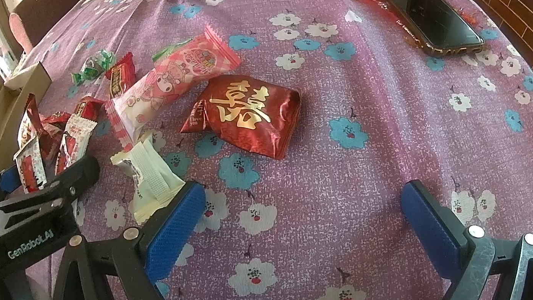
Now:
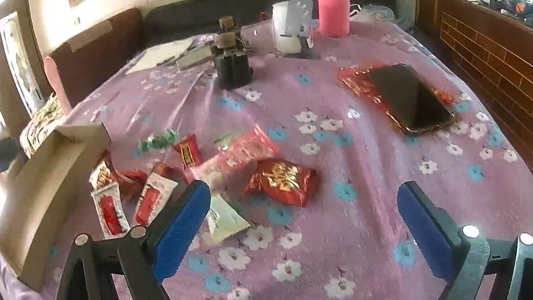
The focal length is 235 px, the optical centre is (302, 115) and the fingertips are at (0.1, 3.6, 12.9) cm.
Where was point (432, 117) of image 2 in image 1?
[458, 36]
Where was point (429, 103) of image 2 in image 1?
[451, 19]
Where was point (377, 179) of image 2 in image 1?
[396, 114]
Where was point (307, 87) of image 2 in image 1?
out of view
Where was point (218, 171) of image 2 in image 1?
[146, 100]
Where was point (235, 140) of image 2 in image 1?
[176, 50]
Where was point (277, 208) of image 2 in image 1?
[234, 159]
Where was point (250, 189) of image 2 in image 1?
[190, 126]
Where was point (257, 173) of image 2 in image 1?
[202, 100]
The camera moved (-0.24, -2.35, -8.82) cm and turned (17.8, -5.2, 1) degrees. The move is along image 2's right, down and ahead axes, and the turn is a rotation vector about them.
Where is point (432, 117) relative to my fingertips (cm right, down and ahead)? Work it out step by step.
Same point in image 1: (458, 36)
Lens distortion: too large to triangulate
Depth ≈ 26.8 cm
Right of the camera ≈ 16.7 cm
Down from the camera ≈ 0.3 cm
Offset = (right, down, depth) − fingertips = (16.7, 0.3, 26.8) − (0.1, 3.6, 12.9) = (16.6, -3.3, 13.9) cm
Between the fingers? no
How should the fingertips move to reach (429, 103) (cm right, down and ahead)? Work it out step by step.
Same point in image 1: (451, 19)
Lens distortion: too large to triangulate
Depth ≈ 28.7 cm
Right of the camera ≈ 17.4 cm
Down from the camera ≈ -1.6 cm
Offset = (right, down, depth) − fingertips = (17.4, -1.6, 28.7) − (0.1, 3.6, 12.9) = (17.3, -5.2, 15.8) cm
Between the fingers? no
